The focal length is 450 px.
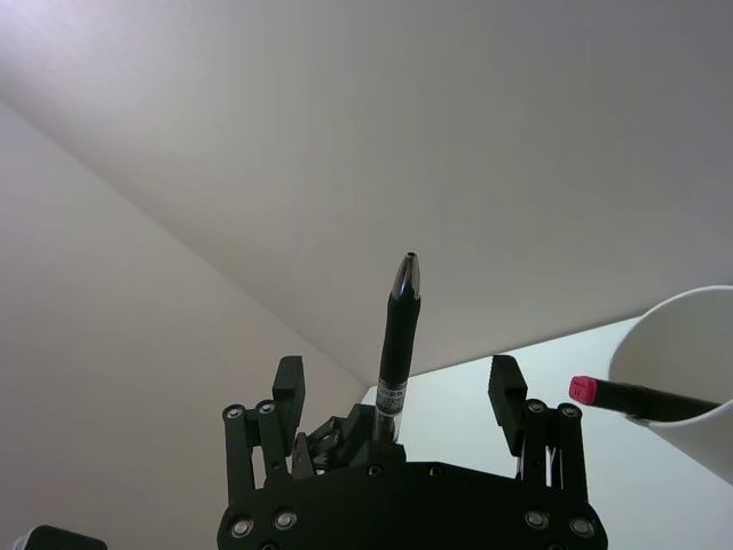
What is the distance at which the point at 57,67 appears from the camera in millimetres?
665

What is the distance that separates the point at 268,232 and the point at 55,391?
451mm

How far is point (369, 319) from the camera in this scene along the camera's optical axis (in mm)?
763

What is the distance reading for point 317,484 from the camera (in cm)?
11.3

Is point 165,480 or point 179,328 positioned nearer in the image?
point 165,480

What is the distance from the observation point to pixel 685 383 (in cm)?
26.4

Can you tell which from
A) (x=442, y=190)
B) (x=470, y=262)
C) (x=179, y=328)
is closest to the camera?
(x=442, y=190)

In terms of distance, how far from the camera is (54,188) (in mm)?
839

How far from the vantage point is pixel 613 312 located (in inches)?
18.56

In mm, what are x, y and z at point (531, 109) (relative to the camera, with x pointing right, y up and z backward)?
(129, 131, -355)

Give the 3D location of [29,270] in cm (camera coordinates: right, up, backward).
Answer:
(-59.4, 0.7, -78.0)

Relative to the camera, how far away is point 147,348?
0.833 metres

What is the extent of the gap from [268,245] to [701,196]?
58.9 cm

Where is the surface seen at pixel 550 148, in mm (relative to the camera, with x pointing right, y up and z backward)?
(151, 105, -372)

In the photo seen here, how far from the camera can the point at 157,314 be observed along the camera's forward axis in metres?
0.860

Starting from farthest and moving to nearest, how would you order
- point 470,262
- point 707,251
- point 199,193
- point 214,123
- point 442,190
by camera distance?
point 199,193, point 214,123, point 470,262, point 442,190, point 707,251

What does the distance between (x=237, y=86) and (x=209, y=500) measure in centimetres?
70.1

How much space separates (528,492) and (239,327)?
87.8cm

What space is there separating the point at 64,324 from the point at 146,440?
0.814 ft

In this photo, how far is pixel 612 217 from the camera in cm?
39.0

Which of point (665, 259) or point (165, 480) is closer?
point (665, 259)

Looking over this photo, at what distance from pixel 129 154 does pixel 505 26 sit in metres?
0.667

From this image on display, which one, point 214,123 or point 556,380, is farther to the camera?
point 214,123
